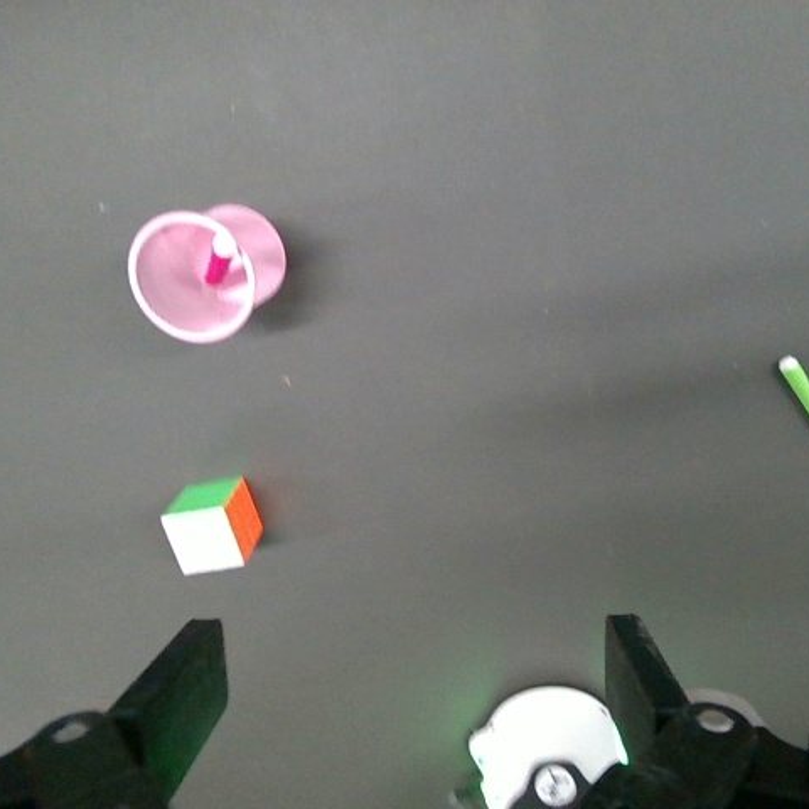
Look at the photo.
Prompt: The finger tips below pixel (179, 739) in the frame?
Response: no

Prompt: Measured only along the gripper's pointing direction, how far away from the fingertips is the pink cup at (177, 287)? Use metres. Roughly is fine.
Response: 0.36

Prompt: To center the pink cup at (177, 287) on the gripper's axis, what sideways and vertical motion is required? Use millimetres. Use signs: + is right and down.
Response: (-211, -129)

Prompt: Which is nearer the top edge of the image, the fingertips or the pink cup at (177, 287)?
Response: the pink cup at (177, 287)

